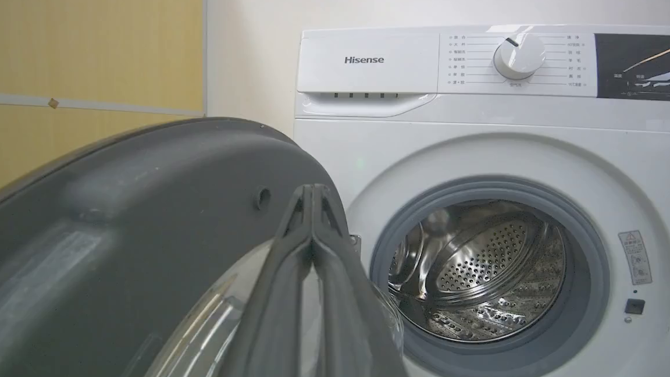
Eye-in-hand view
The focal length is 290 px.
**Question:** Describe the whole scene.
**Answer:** A white front-loading Hisense washing machine stands against a pale wall, with its round door swung open to the left and its metal drum looking empty. A dark gripper with its fingers together reaches in from the bottom, in front of the open door. Yellow panelling is visible at the upper left.

**Question:** depth of the yellow wall panel near <65, 44>
(in centimetres) Tell me briefly.
**Answer:** Looks like 54.4 cm.

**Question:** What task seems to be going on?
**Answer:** The gripper seems to be opening or closing the washing machine door.

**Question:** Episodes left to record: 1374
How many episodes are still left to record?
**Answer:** 1374 episodes

**Question:** Estimate, in the real 3D scene, the distance from the yellow wall panel near <65, 44> to the surface at <589, 138>. (in centimetres) Tell me briefly.
**Answer:** Around 95.7 cm.

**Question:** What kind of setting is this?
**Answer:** Indoors, in front of an appliance

